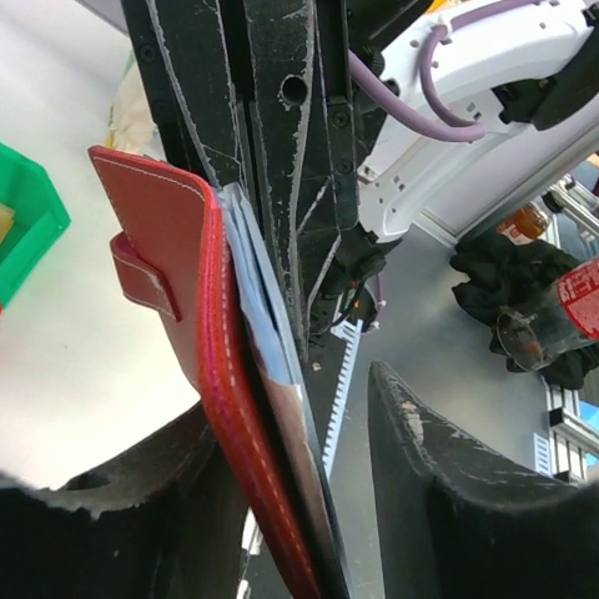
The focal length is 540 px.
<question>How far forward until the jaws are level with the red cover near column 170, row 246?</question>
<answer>I'd say 1.6 centimetres.</answer>
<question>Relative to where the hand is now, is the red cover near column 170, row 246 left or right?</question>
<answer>My answer: left.</answer>
